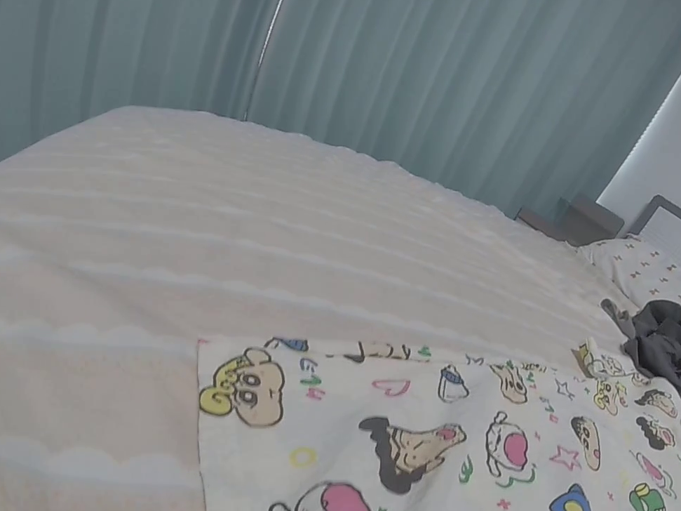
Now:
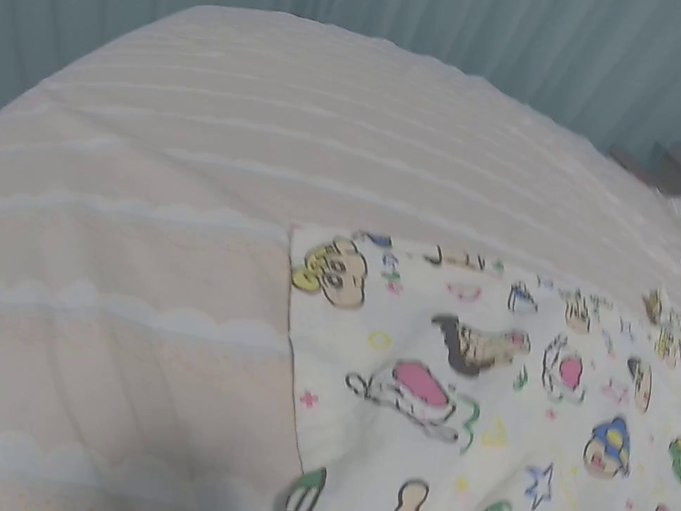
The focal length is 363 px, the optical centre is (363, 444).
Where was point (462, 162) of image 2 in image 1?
[377, 248]
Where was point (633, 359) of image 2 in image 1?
[576, 418]
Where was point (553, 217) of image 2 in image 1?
[472, 289]
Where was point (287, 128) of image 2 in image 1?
[197, 231]
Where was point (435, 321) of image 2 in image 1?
[363, 427]
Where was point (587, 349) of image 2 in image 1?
[528, 420]
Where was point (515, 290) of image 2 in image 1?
[445, 374]
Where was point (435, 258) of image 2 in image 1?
[357, 355]
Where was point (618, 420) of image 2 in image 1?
[574, 488]
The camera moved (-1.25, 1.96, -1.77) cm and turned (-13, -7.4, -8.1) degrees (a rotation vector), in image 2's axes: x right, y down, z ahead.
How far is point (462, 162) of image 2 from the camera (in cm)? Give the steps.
In image 1: (377, 248)
Lens distortion: too large to triangulate
Depth ≈ 33.2 cm
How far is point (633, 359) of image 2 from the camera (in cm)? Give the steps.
In image 1: (576, 418)
Lens distortion: too large to triangulate
Depth ≈ 26.3 cm
